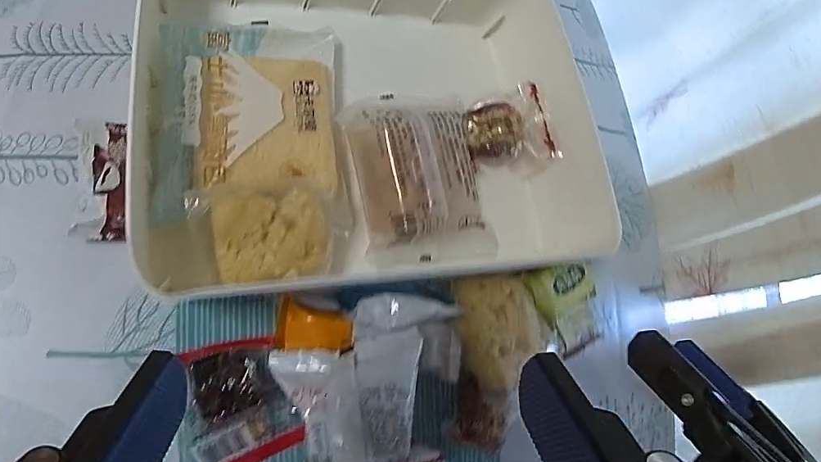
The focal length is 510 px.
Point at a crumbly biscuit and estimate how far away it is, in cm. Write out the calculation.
Position in the image: (269, 233)
Endpoints: (213, 242), (329, 228)
Size in the image = √((329 − 213)² + (242 − 228)²) = 117 px
Actual size ≈ 6.9 cm
Distance from the camera = focal length × actual size ÷ size in the image = 510 × 6.9 ÷ 117 = 30.1 cm
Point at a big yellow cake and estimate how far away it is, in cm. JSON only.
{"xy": [261, 115], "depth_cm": 32.1}
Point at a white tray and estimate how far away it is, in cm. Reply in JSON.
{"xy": [564, 65], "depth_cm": 35.7}
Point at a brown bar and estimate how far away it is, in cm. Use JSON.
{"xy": [408, 172], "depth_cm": 32.4}
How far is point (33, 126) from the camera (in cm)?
29.7
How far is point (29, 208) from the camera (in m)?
0.284
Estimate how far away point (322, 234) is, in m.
0.300
